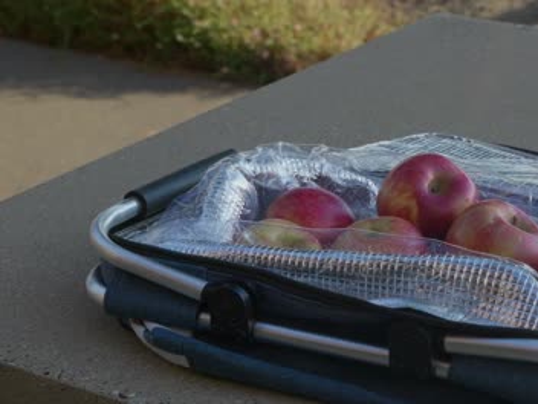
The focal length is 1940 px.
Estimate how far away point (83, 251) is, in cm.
158.0
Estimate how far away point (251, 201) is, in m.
1.47
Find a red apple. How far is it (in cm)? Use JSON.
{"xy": [502, 234], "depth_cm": 134.6}
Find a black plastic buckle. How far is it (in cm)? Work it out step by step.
Position in the image: (230, 309)
Endpoints: (213, 283), (248, 340)
Size in the image = sqrt((248 - 213)**2 + (340 - 283)**2) = 67 px
Physical size ~ 4.6 cm
Depth = focal length * physical size / size in the image = 1940 * 4.6 / 67 = 133.2 cm
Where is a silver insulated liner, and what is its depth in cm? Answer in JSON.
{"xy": [450, 276], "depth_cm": 130.8}
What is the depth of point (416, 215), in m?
1.41
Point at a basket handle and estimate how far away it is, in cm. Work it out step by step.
Position in the image: (171, 184)
Endpoints: (141, 204), (234, 150)
Size in the image = sqrt((234 - 141)**2 + (204 - 150)**2) = 108 px
Physical size ~ 8.4 cm
Depth = focal length * physical size / size in the image = 1940 * 8.4 / 108 = 150.9 cm
